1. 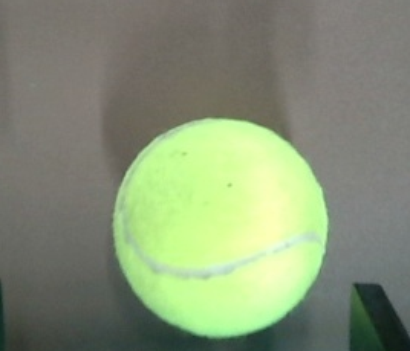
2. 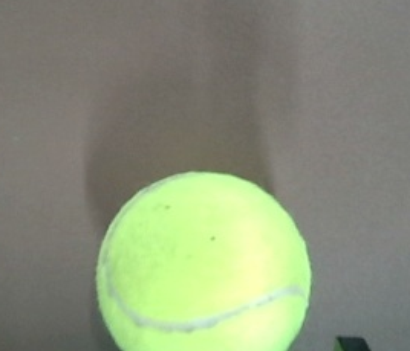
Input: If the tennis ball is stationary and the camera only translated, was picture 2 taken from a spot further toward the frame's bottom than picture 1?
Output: No.
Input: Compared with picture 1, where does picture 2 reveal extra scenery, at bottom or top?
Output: Top.
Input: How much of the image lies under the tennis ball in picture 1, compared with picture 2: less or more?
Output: More.
